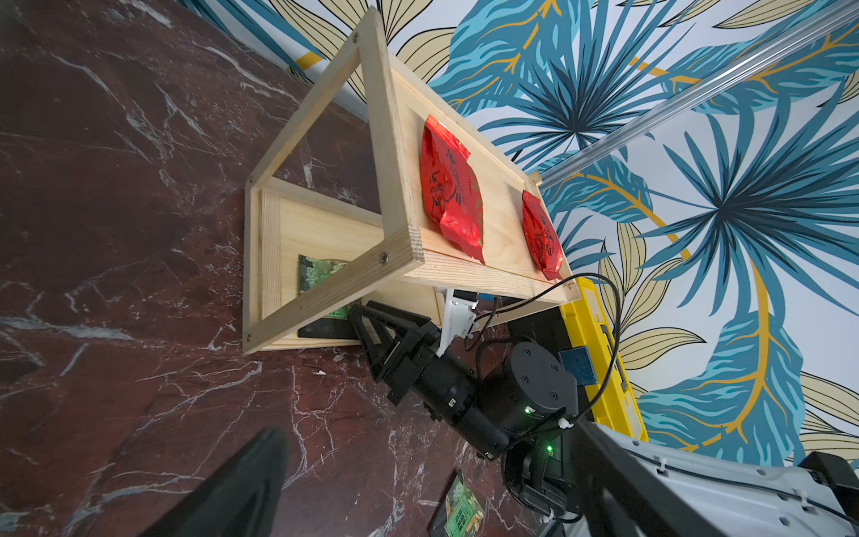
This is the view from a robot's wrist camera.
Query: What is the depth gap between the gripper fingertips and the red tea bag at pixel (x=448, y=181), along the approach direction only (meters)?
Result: Roughly 0.146 meters ahead of the tips.
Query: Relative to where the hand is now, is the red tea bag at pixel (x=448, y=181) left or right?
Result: Going by the photo, right.
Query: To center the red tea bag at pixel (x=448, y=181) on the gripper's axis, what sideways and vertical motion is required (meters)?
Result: It's 0.014 meters to the right and 0.044 meters up in the gripper's frame.
